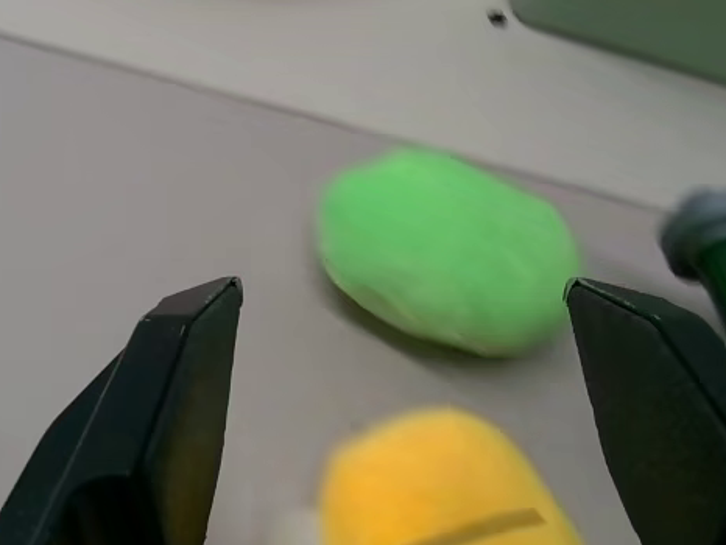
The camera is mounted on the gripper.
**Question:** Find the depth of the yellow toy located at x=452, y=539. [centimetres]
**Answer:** I'd estimate 14.5 cm.

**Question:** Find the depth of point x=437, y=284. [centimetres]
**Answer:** I'd estimate 20.7 cm.

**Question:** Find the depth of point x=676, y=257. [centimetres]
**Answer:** I'd estimate 23.8 cm.

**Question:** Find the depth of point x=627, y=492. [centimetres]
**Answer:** I'd estimate 8.6 cm.

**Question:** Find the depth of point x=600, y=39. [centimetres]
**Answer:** I'd estimate 43.9 cm.

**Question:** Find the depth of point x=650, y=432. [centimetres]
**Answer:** I'd estimate 7.9 cm.

